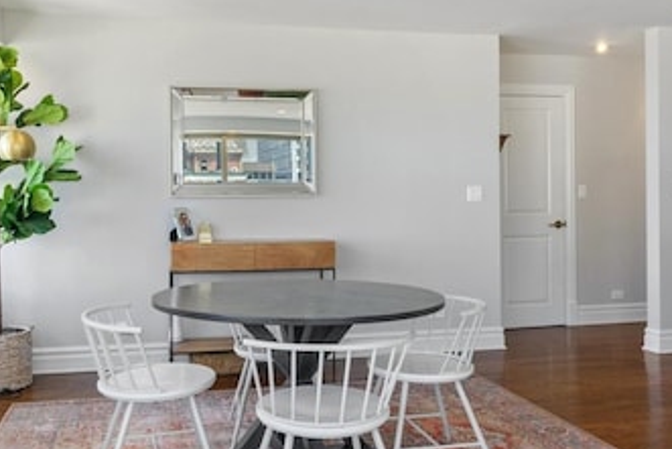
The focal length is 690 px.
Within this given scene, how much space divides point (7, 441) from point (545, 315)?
4.47 meters

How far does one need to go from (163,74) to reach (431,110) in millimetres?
1941

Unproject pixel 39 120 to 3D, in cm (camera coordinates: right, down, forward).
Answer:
(-179, -63, 407)

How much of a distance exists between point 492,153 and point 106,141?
110 inches

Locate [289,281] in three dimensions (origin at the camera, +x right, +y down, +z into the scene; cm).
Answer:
(-23, 28, 340)

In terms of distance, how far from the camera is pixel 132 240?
15.1ft

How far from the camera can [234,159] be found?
4.74 m

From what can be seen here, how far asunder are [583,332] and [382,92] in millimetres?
2692

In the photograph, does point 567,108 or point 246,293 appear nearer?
point 246,293

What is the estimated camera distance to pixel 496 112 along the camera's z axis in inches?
205

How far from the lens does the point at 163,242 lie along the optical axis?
4653mm

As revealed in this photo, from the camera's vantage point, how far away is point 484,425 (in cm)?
354

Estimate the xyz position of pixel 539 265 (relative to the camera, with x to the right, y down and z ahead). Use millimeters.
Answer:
(1771, 349, 6144)

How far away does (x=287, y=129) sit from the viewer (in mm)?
4821

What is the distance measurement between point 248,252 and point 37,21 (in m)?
2.05

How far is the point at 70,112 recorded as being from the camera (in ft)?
14.6

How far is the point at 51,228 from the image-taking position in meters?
4.06

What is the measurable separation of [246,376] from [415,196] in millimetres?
2345

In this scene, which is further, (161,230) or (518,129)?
(518,129)

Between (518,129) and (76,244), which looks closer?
(76,244)

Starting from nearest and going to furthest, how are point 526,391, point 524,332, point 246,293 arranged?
point 246,293 < point 526,391 < point 524,332

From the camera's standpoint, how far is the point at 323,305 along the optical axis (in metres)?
2.66

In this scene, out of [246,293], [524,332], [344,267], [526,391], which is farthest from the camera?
[524,332]
